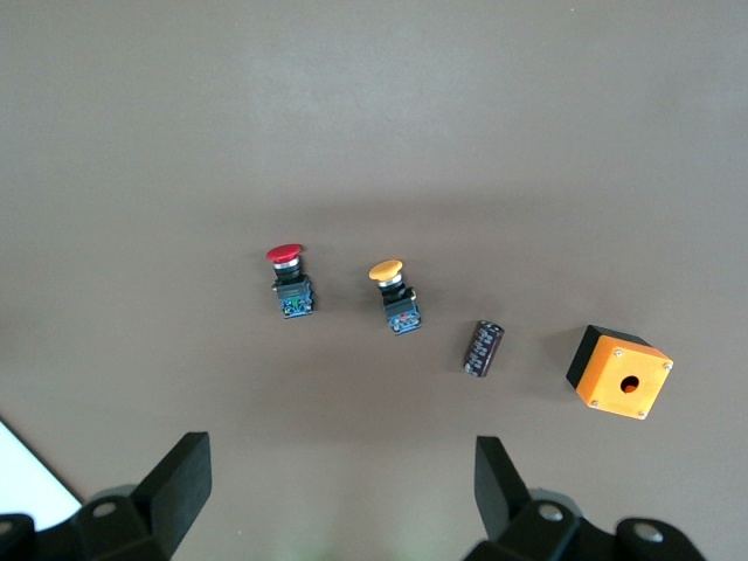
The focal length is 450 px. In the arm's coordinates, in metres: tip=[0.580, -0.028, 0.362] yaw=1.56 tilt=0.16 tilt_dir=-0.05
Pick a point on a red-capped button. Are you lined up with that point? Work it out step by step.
Red-capped button: pixel (288, 281)
Where the gripper would land: (366, 248)
Gap right in the picture ≈ -0.087 m
Gap up in the picture ≈ -0.031 m
Picture right, in the arm's axes = (cos(yaw), sin(yaw)) = (cos(1.56), sin(1.56)) = (0.011, 1.000)
Picture up, in the arm's axes = (-sin(yaw), cos(yaw)) = (-1.000, 0.011)
Move = gap right · picture right + gap up · picture up = -0.087 · (0.011, 1.000) + (-0.031) · (-1.000, 0.011) = (0.030, -0.087) m
Goal = tip + move = (0.580, -0.028) + (0.030, -0.087) = (0.610, -0.115) m
Length of the move = √(0.030² + (-0.087)²) = 0.092 m
Lined up (within 0.02 m)? 0.092 ≥ 0.02, so no
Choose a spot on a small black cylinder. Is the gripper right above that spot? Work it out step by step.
Small black cylinder: pixel (482, 350)
Where the gripper would land: (366, 248)
Gap right in the picture ≈ 0.133 m
Gap up in the picture ≈ -0.117 m
Picture right, in the arm's axes = (cos(yaw), sin(yaw)) = (cos(1.56), sin(1.56)) = (0.011, 1.000)
Picture up, in the arm's axes = (-sin(yaw), cos(yaw)) = (-1.000, 0.011)
Move = gap right · picture right + gap up · picture up = 0.133 · (0.011, 1.000) + (-0.117) · (-1.000, 0.011) = (0.118, 0.132) m
Goal = tip + move = (0.580, -0.028) + (0.118, 0.132) = (0.698, 0.104) m
Length of the move = √(0.118² + 0.132²) = 0.177 m
Lined up (within 0.02 m)? 0.177 ≥ 0.02, so no
